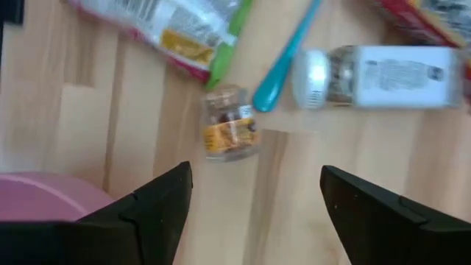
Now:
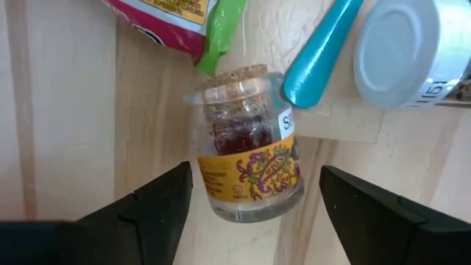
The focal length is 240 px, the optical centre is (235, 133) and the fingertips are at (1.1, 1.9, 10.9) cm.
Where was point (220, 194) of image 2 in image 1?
[211, 147]
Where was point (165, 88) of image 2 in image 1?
[188, 102]
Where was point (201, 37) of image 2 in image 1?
[207, 72]
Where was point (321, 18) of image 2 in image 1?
[276, 62]
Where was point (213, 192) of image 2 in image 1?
[208, 147]
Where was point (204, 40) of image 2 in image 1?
[209, 73]
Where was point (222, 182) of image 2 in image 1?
[212, 140]
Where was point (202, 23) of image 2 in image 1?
[207, 65]
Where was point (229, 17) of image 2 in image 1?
[221, 61]
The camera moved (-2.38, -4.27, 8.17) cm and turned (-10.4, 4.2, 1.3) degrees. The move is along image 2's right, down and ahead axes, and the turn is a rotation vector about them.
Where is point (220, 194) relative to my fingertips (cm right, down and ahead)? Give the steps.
Match in image 1: (211, 147)
Lens distortion: small
Without the rotation = (211, 147) rotated by (10.4, -4.2, -1.3) degrees = (193, 104)
Shift in y = 104 - 194 = -90 px
Pixels from centre = 104 - 133 = -29 px
Depth = (focal length · move down - pixels from centre · move ahead) / shift = (240 · (-4.27) - (-29) · 8.17) / (-90) = (-1024.8 - (-236.93)) / (-90) = -787.87 / (-90) = 8.8 cm
Right of the camera = (x - centre x) · depth / focal length = (220 - 235) · 8.8 / 240 = -0.6 cm
Down from the camera = (y - centre y) · depth / focal length = (194 - 133) · 8.8 / 240 = 2.2 cm
From the fingertips = (right, down, depth) - fingertips = (-0.6, 2.2, 8.8) - (1.1, 1.9, 10.9) = (-1.7, 0.3, -2.1) cm
Between the fingers? yes
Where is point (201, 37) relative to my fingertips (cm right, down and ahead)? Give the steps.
Match in image 1: (207, 72)
Lens distortion: small
Without the rotation = (207, 72) rotated by (10.4, -4.2, -1.3) degrees = (184, 23)
Shift in x = 184 - 201 = -17 px
Pixels from centre = 184 - 235 = -51 px
Depth = (focal length · move right - pixels from centre · move ahead) / shift = (240 · (-2.38) - (-51) · 8.17) / (-17) = (-571.2 - (-416.67)) / (-17) = -154.53 / (-17) = 9.1 cm
Right of the camera = (x - centre x) · depth / focal length = (201 - 235) · 9.1 / 240 = -1.3 cm
Down from the camera = (y - centre y) · depth / focal length = (37 - 133) · 9.1 / 240 = -3.6 cm
From the fingertips = (right, down, depth) - fingertips = (-1.3, -3.6, 9.1) - (1.1, 1.9, 10.9) = (-2.4, -5.5, -1.8) cm
Between the fingers? no
